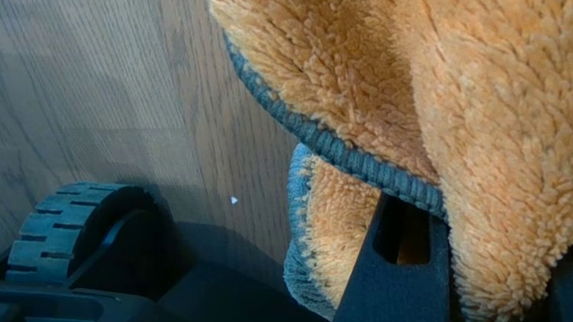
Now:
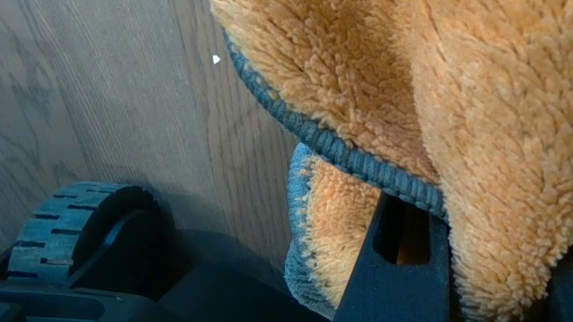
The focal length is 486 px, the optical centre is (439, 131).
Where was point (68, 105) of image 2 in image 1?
hidden
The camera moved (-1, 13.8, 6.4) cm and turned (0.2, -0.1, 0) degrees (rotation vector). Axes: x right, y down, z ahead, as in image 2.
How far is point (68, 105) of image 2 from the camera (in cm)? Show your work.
In image 1: hidden, so can't triangulate
Depth ≈ 46.2 cm
